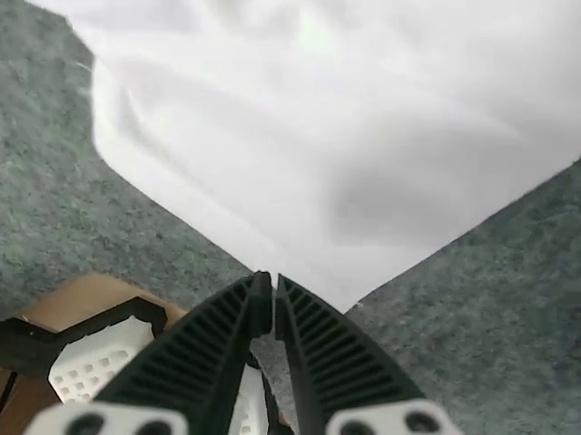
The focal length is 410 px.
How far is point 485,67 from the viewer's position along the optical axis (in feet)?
0.37

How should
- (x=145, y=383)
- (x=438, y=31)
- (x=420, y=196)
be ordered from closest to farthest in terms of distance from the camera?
1. (x=145, y=383)
2. (x=438, y=31)
3. (x=420, y=196)

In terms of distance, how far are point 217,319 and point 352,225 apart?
60mm

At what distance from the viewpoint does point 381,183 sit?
0.14 metres

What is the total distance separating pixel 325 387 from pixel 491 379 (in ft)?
0.41

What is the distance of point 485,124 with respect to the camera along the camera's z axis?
12.1 centimetres

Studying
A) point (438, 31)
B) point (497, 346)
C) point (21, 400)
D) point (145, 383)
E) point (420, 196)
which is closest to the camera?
point (145, 383)

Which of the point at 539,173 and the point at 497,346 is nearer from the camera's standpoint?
the point at 539,173

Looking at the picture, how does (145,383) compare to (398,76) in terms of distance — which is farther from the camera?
(398,76)

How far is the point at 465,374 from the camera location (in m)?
0.18

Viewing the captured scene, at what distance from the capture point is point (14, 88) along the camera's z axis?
132 mm

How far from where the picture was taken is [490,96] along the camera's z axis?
11.7cm

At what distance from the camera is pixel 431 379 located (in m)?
0.18

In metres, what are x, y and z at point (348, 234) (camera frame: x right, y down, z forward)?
(0.018, 0.006, 0.146)

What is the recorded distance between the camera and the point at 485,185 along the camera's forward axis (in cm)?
13.1

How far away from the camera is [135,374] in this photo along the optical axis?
0.09 meters

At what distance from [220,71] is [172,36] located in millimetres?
16

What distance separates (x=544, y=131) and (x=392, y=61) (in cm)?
5.0

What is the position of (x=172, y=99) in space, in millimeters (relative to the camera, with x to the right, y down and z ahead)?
(-39, -37, 128)

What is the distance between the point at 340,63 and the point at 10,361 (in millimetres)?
216

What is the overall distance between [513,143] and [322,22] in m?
0.07

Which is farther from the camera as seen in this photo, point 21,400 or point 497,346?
point 21,400

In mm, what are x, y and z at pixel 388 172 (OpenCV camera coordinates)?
(29, -15, 132)
